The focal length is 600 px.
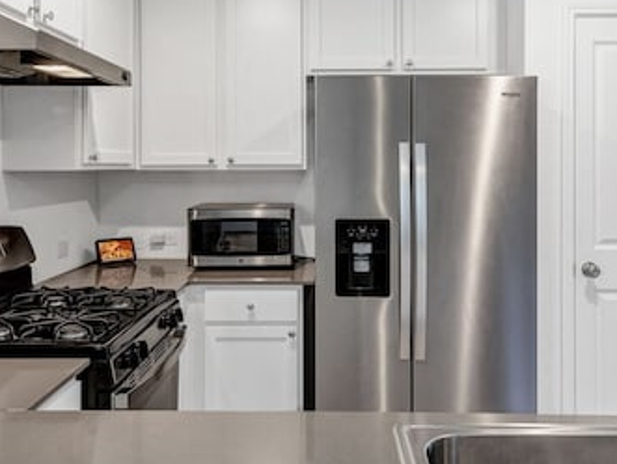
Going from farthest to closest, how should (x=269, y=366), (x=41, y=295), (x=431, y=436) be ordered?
(x=269, y=366), (x=41, y=295), (x=431, y=436)

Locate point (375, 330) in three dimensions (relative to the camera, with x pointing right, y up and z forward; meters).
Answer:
(0.28, -0.40, 2.57)

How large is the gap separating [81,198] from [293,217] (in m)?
1.09

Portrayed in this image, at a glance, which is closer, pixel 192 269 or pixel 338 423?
pixel 338 423

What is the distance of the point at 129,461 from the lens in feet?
3.17

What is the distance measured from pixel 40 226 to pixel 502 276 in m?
1.98

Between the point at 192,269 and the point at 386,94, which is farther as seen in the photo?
the point at 192,269

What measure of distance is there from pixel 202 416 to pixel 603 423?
0.72 meters

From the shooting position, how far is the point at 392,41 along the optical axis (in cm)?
287

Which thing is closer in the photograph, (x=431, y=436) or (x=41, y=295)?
(x=431, y=436)

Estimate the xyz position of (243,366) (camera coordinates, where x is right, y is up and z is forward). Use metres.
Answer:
(-0.28, -0.58, 2.78)

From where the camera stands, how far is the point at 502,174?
2.45 metres

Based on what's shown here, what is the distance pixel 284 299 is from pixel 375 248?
1.66 ft

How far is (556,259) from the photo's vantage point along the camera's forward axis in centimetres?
263

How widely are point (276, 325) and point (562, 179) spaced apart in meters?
1.41

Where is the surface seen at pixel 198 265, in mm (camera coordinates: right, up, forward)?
(-539, -153, 3045)

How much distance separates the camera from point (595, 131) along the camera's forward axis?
8.42ft

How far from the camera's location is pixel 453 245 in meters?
2.49

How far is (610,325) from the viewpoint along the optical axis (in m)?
2.65

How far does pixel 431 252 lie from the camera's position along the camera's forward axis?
8.17 ft

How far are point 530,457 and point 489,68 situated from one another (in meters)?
2.21

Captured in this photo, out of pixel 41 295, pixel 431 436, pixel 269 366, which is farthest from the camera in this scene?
pixel 269 366

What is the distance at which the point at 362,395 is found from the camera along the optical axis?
8.52ft
